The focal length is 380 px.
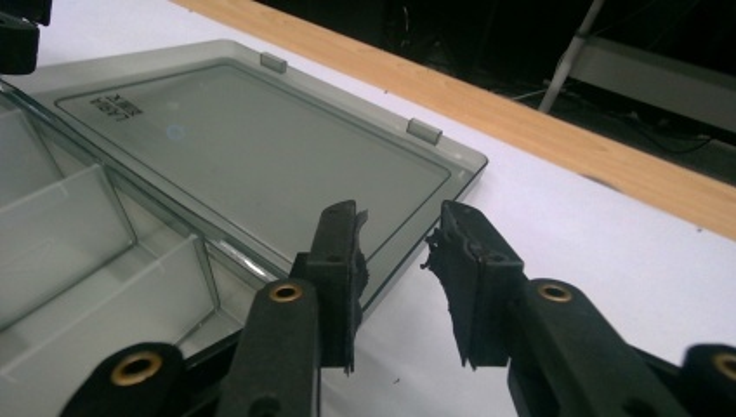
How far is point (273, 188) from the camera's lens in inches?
7.00

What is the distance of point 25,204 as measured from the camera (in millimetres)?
112

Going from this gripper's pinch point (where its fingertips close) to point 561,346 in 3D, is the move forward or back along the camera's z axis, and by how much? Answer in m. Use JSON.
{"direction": "back", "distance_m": 0.059}

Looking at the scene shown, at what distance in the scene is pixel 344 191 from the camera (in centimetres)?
18.4

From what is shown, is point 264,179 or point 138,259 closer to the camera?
point 138,259

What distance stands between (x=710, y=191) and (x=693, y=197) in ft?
0.062

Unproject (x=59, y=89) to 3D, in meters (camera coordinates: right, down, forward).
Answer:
(-0.153, -0.059, 0.186)

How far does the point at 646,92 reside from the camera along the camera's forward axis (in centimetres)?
128.1

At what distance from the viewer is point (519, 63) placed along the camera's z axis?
1604mm

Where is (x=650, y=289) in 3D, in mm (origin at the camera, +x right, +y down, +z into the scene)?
(128, 36, 169)

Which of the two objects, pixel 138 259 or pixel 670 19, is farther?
pixel 670 19

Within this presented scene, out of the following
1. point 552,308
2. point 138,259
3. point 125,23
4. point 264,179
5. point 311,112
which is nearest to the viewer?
point 552,308

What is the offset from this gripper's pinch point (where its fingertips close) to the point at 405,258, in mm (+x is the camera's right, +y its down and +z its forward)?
(7, 14, 49)

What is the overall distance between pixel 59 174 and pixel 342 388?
0.149 meters

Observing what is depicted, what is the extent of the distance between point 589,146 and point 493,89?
59.24 inches

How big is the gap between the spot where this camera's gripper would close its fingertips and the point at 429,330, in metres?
0.053

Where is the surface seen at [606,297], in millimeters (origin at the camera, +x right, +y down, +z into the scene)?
(104, 39, 163)

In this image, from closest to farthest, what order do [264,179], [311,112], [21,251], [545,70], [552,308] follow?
[552,308] → [21,251] → [264,179] → [311,112] → [545,70]

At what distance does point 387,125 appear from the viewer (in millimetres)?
228

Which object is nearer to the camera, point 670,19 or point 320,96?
point 320,96

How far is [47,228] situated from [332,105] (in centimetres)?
15.9

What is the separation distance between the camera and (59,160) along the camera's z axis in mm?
155

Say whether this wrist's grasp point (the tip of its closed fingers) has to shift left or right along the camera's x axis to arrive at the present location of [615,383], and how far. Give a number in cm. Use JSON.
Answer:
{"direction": "right", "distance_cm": 2.3}

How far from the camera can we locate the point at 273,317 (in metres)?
0.061

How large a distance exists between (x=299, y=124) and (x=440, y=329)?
0.138 meters

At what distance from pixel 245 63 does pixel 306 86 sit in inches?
1.97

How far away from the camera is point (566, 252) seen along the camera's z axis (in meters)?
0.179
